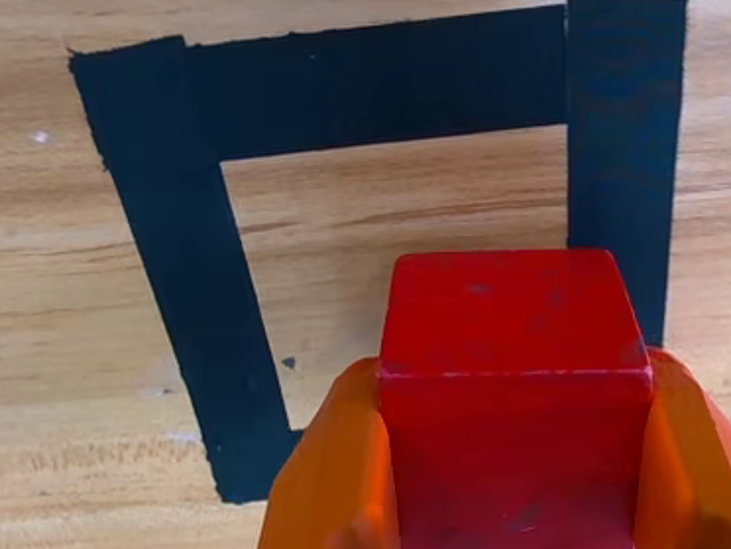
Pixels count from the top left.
nearest pick (the red cube at pixel <515, 398>, the point at <533, 48>): red cube at pixel <515, 398>
lens-to-point at <164, 201> distance (m): 0.15
distance from camera to the point at <181, 256> (m): 0.15
distance camera to the point at <24, 355> (m): 0.17
the point at <730, 510> camera distance (m): 0.09
the point at <390, 445> distance to camera (m): 0.11
the point at <399, 241> depth (m): 0.15
